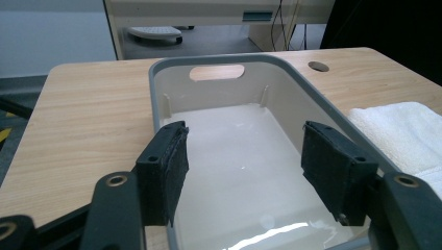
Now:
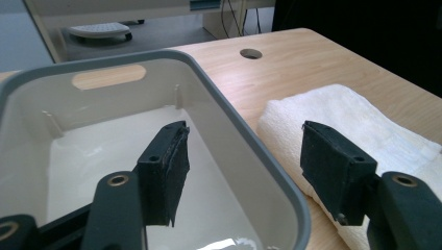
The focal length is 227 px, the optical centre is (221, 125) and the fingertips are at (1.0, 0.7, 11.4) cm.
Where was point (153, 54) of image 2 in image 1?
[254, 57]
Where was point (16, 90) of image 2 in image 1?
[156, 74]
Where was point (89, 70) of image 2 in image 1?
[203, 65]
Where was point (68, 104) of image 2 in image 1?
[181, 91]
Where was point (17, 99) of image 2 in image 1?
[156, 81]
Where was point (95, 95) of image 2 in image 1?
[201, 86]
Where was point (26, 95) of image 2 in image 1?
[159, 79]
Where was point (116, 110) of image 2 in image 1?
[212, 102]
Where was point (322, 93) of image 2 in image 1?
[402, 107]
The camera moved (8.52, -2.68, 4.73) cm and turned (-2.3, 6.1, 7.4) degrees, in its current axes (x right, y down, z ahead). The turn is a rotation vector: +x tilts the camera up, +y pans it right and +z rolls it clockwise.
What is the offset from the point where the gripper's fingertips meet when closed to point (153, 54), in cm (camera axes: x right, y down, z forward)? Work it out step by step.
Match in image 1: (254, 57)
Lens distortion: small
Corrected for the turn = (254, 57) rotated by (2.3, -6.1, -7.4) degrees = (220, 45)
Parallax in x = 220 − 153 = 67 px
Pixels from centre = 220 − 221 = -1 px
Depth = (focal length × move right − pixels from centre × move ahead) / parallax = (227 × 8.52 − (-1) × 4.73) / 67 = (1934.04 − (-4.73)) / 67 = 1938.77 / 67 = 28.9 cm
Right of the camera = (x − centre x) × depth / focal length = (153 − 221) × 28.9 / 227 = -8.7 cm
Down from the camera = (y − centre y) × depth / focal length = (54 − 125) × 28.9 / 227 = -9.0 cm
Offset = (right, down, depth) − fingertips = (-8.7, -9.0, 28.9) − (1.0, 0.7, 11.4) = (-9.7, -9.7, 17.5) cm
Would closing now pinch that exact spot? no
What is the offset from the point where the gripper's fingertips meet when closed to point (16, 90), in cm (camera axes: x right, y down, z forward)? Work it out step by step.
Match in image 1: (156, 74)
Lens distortion: small
Corrected for the turn = (156, 74) rotated by (2.3, -6.1, -7.4) degrees = (121, 73)
Parallax in x = 121 − 16 = 105 px
Pixels from centre = 121 − 221 = -100 px
Depth = (focal length × move right − pixels from centre × move ahead) / parallax = (227 × 8.52 − (-100) × 4.73) / 105 = (1934.04 − (-473)) / 105 = 2407.04 / 105 = 22.9 cm
Right of the camera ≈ -20.9 cm
Down from the camera ≈ -3.6 cm
Offset = (right, down, depth) − fingertips = (-20.9, -3.6, 22.9) − (1.0, 0.7, 11.4) = (-21.9, -4.3, 11.5) cm
Would closing now pinch that exact spot? no
